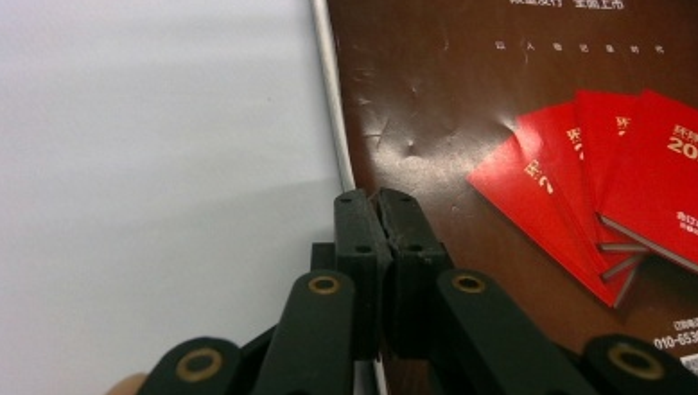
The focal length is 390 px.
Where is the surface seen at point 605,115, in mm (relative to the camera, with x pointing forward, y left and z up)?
(147, -96, 31)

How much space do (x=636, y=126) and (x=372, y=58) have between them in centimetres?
10.5

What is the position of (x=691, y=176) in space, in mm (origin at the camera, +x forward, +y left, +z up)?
(144, -125, 8)

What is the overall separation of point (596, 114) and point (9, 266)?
19.0 centimetres

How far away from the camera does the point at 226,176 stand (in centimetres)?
11.2

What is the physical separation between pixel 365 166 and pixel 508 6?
10.0cm

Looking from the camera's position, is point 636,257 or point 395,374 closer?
point 395,374

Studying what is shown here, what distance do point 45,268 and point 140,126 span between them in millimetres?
44

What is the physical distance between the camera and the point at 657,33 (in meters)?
0.171

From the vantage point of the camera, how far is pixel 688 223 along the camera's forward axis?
0.134 m

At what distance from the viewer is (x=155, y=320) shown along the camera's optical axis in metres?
0.096

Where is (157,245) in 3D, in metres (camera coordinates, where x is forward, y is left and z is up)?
(0.102, 0.051, -0.013)

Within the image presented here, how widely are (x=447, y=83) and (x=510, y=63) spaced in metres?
0.031

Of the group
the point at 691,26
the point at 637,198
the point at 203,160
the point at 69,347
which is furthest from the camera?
the point at 691,26

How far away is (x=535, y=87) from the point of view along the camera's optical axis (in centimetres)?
14.4

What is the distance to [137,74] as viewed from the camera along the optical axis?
11.5cm

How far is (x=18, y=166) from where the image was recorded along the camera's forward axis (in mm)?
100

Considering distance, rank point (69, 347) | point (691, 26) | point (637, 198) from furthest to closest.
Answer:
point (691, 26)
point (637, 198)
point (69, 347)

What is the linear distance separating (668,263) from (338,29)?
131 millimetres

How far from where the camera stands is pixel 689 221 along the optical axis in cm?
13.4

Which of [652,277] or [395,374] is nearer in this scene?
[395,374]

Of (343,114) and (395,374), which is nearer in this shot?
(395,374)

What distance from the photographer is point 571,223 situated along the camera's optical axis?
12.5cm
